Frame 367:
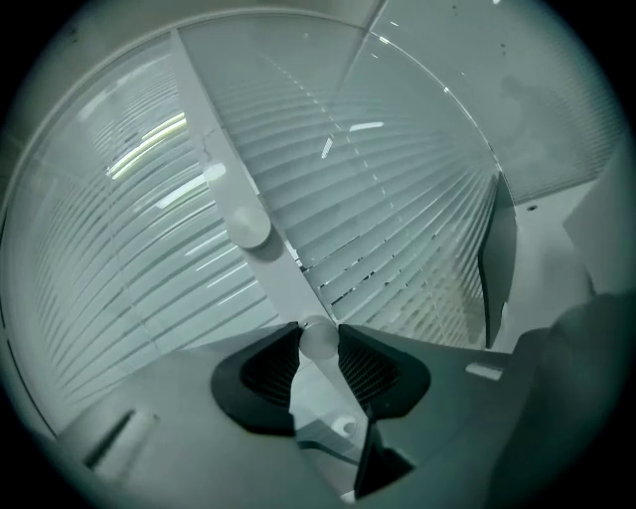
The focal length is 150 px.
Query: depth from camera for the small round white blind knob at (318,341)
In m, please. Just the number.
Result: 0.108
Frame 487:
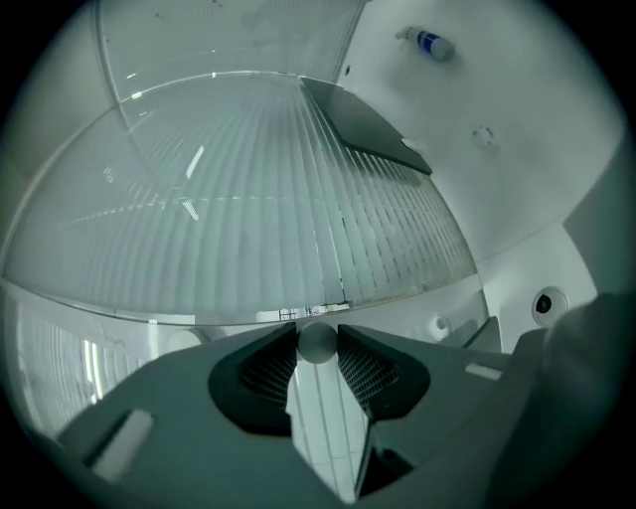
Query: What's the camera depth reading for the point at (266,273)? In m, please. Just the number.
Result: 0.147
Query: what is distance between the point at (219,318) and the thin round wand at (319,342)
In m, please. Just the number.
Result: 0.094
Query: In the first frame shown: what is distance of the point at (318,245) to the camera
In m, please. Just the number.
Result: 0.148
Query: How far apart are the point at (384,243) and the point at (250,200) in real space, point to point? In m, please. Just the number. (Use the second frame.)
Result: 0.187
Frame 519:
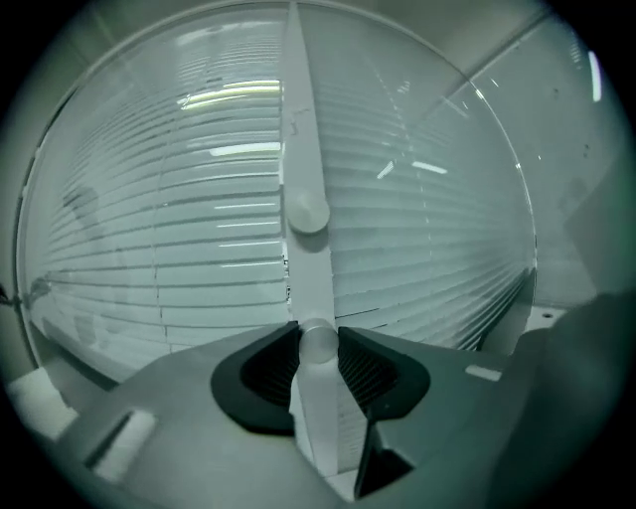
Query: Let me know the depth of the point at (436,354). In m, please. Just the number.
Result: 0.046
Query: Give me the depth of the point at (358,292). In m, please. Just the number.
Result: 0.147
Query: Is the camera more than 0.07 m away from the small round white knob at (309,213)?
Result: Yes
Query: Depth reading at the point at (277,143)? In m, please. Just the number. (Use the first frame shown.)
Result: 0.148
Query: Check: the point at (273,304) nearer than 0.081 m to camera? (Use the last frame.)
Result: No
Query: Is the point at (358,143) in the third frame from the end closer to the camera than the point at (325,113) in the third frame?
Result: No
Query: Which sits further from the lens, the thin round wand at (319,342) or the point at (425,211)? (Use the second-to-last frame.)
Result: point at (425,211)
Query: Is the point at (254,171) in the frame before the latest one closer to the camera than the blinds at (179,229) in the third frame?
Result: No
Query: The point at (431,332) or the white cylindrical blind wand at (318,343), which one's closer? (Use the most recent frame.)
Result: white cylindrical blind wand at (318,343)
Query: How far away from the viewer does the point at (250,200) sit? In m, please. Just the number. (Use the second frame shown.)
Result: 0.179
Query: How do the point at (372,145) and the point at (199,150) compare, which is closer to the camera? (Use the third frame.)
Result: point at (199,150)
